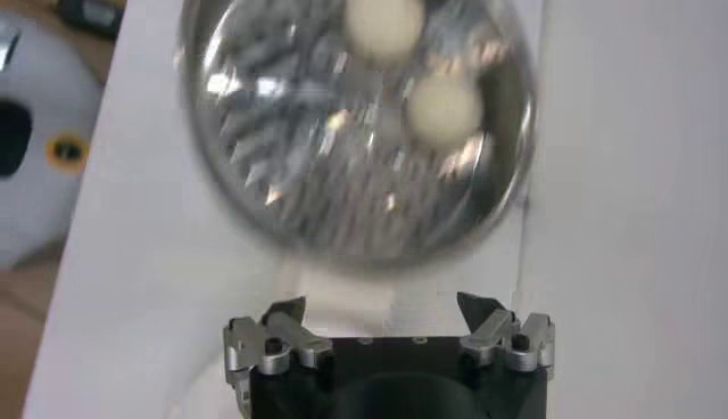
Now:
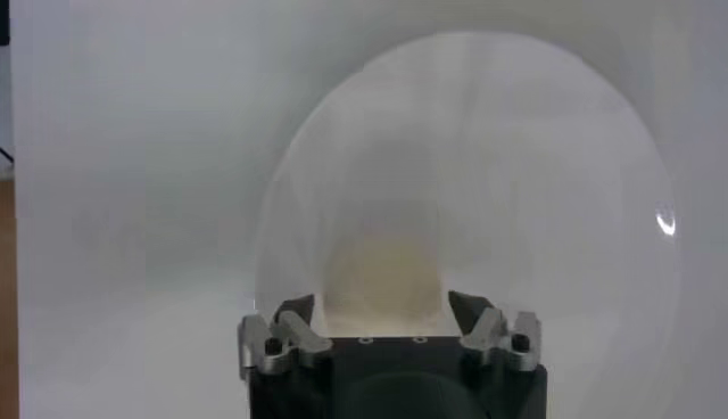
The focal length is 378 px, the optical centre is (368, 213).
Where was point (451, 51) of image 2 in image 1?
hidden
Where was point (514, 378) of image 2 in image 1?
on the gripper
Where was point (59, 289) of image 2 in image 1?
out of view
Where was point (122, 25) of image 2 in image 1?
[111, 301]
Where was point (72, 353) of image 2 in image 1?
out of view
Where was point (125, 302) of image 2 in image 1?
out of view
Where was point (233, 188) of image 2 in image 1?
[156, 393]
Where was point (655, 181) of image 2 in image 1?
hidden
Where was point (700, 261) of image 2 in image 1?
out of view
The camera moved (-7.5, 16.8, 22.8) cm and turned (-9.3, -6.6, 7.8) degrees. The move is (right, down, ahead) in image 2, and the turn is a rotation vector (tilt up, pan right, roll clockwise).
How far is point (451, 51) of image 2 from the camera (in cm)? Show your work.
In image 1: hidden, so can't triangulate
Estimated depth ~ 23.5 cm
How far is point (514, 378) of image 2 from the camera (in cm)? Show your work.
In image 1: it moves with the camera, so can't triangulate
Estimated depth ~ 14.3 cm
